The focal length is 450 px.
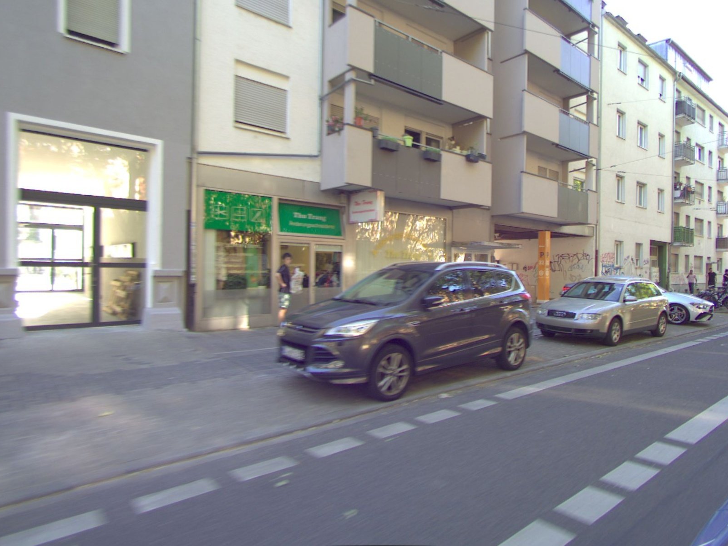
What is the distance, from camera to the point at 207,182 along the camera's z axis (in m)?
10.4

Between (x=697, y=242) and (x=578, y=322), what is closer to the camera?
(x=578, y=322)

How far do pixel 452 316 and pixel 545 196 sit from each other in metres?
12.2

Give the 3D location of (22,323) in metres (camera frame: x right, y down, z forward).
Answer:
(-7.08, 1.02, 9.72)

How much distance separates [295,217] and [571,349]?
7.28m

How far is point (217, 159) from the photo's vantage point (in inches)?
415

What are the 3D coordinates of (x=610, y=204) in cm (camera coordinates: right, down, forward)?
(1271, -339, 2273)

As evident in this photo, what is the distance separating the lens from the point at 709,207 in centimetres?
3372

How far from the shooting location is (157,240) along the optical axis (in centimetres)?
965

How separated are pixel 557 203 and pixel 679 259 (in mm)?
19395

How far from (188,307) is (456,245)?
921 cm

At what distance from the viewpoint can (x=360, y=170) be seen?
11.2 m

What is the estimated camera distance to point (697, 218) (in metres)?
31.9

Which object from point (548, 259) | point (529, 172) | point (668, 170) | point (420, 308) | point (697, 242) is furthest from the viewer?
point (697, 242)

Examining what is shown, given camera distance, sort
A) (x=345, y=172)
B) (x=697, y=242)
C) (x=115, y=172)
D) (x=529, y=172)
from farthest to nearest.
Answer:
(x=697, y=242), (x=529, y=172), (x=115, y=172), (x=345, y=172)

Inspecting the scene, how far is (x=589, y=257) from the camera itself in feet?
73.7

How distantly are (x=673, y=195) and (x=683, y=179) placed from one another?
124cm

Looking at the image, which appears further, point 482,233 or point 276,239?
point 482,233

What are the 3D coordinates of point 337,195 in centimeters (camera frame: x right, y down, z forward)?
(-72, -208, 1258)

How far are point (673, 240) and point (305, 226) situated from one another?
89.9 feet

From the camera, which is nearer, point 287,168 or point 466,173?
point 287,168

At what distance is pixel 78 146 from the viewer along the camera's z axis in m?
10.6

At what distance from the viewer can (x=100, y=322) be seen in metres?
9.41
